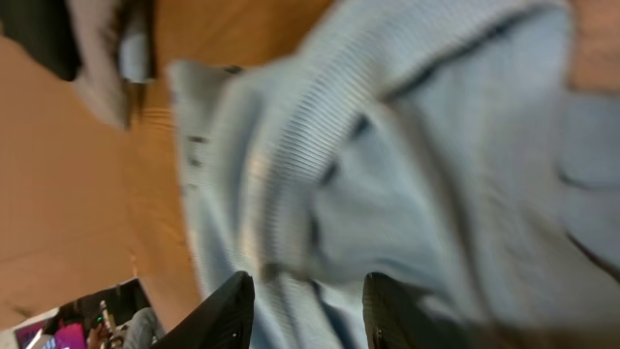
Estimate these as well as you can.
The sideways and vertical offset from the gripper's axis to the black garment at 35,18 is 30.4 cm to the left and 8.3 cm up.
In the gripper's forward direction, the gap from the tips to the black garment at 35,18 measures 31.2 cm.
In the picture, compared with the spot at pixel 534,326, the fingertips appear higher.
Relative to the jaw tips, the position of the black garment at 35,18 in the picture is higher.
